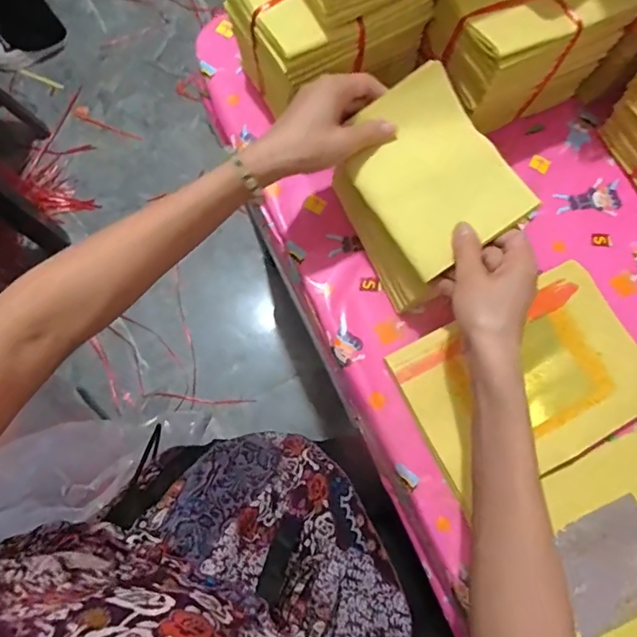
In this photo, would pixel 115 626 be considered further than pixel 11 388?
No

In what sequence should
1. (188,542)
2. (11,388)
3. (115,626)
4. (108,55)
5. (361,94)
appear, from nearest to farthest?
(115,626)
(11,388)
(361,94)
(188,542)
(108,55)

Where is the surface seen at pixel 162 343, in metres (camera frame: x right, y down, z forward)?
(-0.404, 0.064, 1.225)

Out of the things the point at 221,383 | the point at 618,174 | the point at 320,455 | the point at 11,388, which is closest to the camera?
the point at 11,388

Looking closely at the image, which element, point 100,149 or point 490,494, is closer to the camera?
point 490,494

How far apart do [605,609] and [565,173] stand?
0.43m

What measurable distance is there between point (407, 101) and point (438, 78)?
0.104ft

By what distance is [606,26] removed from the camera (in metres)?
0.44

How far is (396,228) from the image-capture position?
0.41m

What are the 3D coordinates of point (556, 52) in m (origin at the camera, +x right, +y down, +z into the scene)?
(0.223, -0.249, 0.439)

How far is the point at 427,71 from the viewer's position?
410 mm

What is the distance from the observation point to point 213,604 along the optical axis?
1.024 ft

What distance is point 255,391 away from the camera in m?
1.23

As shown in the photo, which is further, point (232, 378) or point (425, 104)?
point (232, 378)

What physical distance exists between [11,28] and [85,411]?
3.747 ft

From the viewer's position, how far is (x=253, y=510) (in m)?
0.53

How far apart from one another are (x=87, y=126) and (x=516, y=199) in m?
1.34

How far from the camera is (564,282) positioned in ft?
1.59

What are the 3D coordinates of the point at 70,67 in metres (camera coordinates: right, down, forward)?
(-0.743, -0.755, 1.397)

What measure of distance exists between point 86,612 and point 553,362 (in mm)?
425

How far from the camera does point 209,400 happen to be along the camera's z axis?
120.0 cm

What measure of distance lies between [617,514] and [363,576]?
1.037ft

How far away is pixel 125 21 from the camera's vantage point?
1387mm
